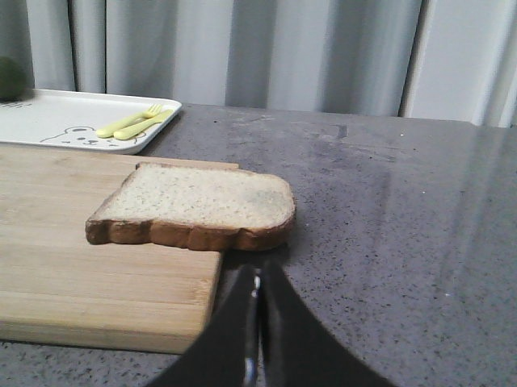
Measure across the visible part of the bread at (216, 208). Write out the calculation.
Real size ≈ 13.7 cm
Edge pixels: (104, 202), (294, 213)
Size in the image = √((294 - 104)² + (213 - 202)²) = 190 px
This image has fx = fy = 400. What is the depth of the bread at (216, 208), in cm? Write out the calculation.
Depth = focal length · real size / size in the image = 400 · 13.7 / 190 = 28.8 cm
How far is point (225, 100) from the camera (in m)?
0.76
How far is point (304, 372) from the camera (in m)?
0.06
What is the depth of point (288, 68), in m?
0.73
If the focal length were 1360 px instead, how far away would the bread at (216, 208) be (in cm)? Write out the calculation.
Depth = focal length · real size / size in the image = 1360 · 13.7 / 190 = 98.1 cm
